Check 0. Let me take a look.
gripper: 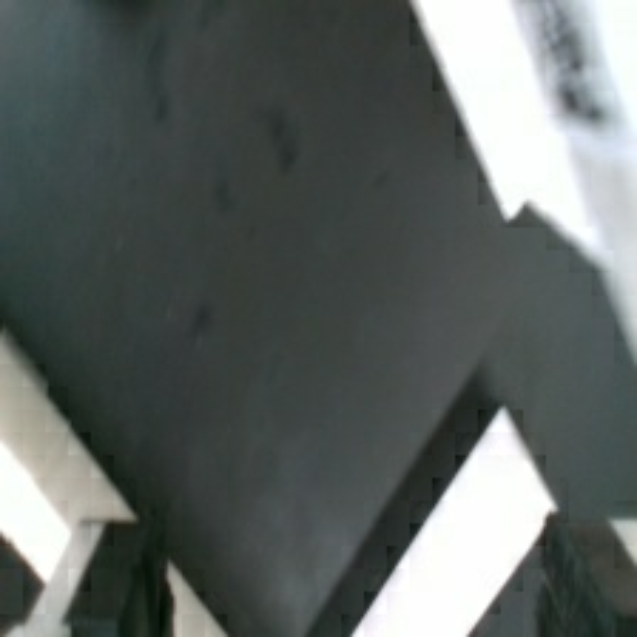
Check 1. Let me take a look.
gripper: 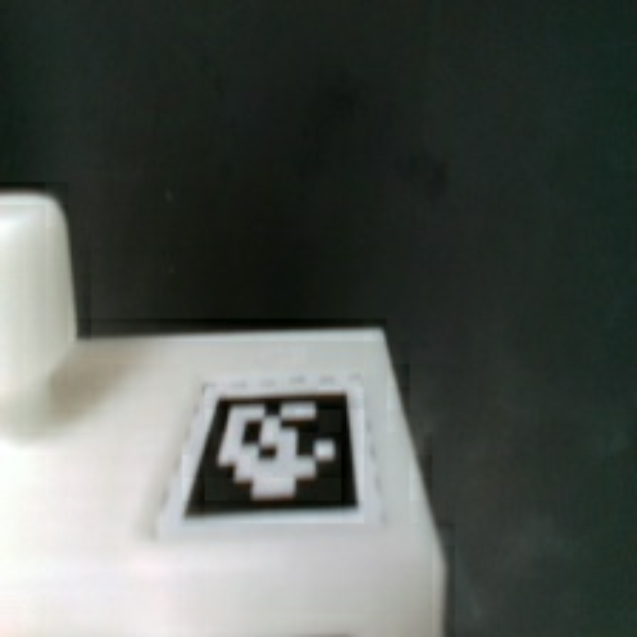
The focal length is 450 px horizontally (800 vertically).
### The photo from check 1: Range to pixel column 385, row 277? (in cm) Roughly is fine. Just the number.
13

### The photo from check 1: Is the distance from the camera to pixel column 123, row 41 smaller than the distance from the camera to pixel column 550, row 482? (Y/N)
Y

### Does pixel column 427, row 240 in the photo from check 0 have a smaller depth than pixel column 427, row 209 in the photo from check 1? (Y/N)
N

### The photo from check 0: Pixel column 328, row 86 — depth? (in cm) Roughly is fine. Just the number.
19

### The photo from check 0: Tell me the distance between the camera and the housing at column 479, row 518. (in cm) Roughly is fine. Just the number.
20

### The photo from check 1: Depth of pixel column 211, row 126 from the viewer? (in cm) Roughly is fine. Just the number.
12

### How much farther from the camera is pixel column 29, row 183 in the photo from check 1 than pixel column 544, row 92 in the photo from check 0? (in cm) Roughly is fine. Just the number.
2

